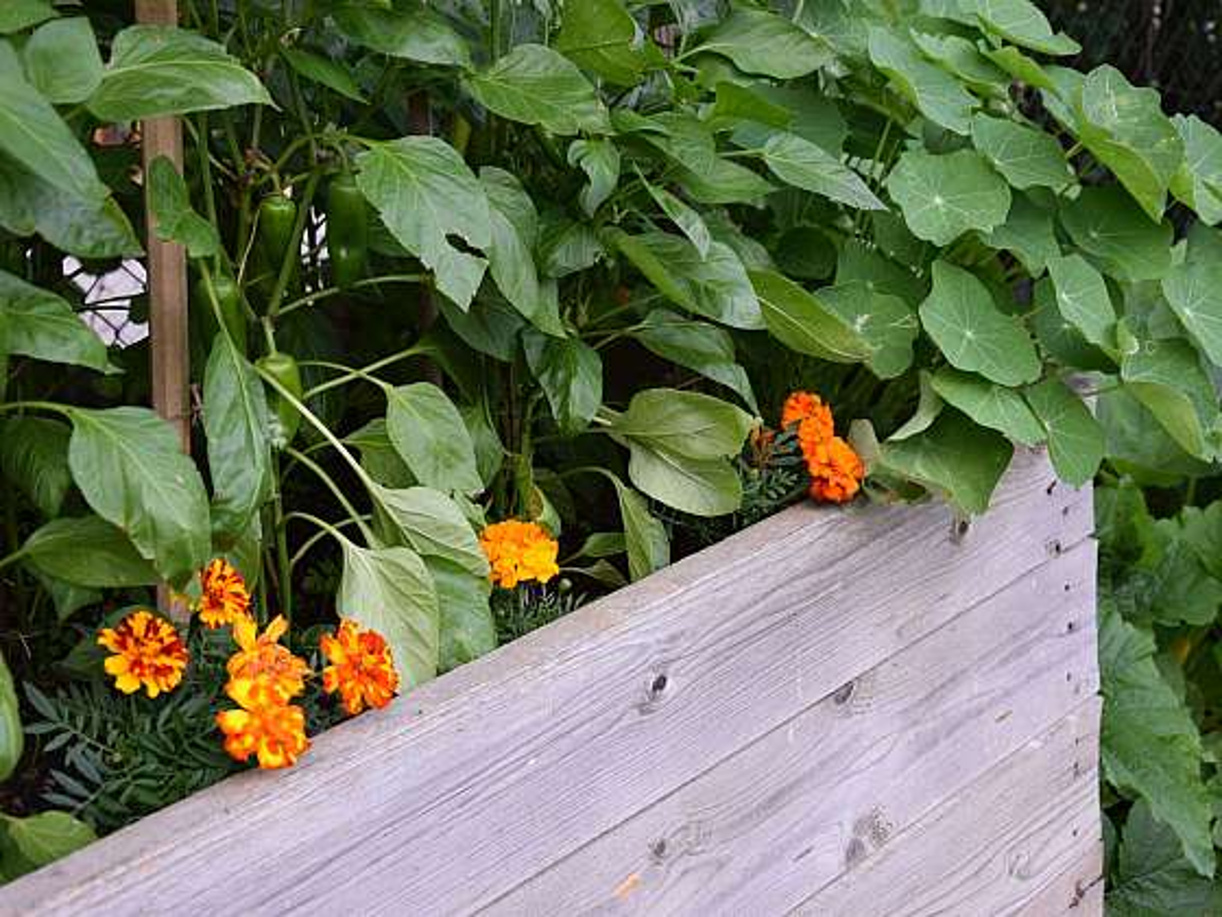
- the orange marigold flower seen at (x=358, y=667) ↔ the green pepper fruit seen at (x=348, y=232) distance: 0.27 m
- the green pepper fruit seen at (x=348, y=232) grasp width: 0.02 m
- the round green leaf seen at (x=948, y=195) real width: 0.08 m
- sensor-to-orange marigold flower seen at (x=358, y=667) distance: 1.41 m
